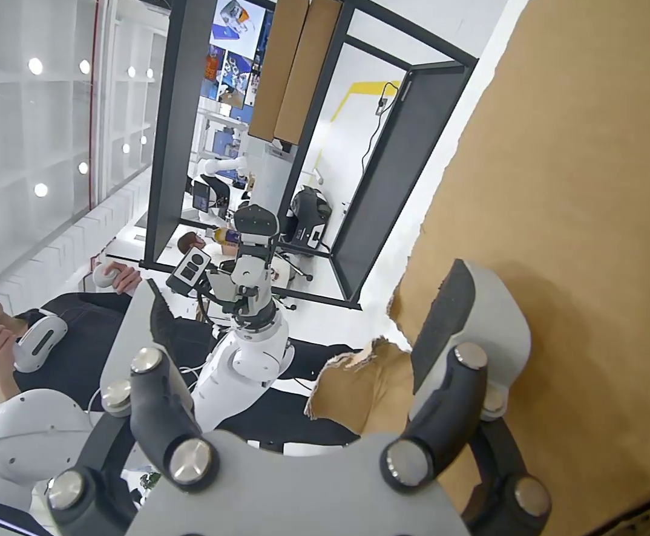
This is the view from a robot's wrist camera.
1. I need the depth offset of point (x=462, y=19) relative to point (x=161, y=352), please. In inches, please. No need to be exact.
51 inches more distance.
2. Work out how far point (x=331, y=51) is from point (x=124, y=531). In inches, please. No need to be exact.
Estimated: 31 inches.
3. Which lies at a shorter distance from the camera: point (x=315, y=97) or point (x=124, y=531)?
Point (x=124, y=531).
4. Say how far point (x=462, y=19) is from point (x=491, y=427). In inches, please. No need to be exact.
That's roughly 76 inches.
5. What's the depth of point (x=331, y=51) in this frame, in inches? No need to be exact.
It's roughly 25 inches from the lens.
6. Which has more distance from the camera: point (x=491, y=427) or point (x=193, y=527)?
Point (x=491, y=427), it's more distant.
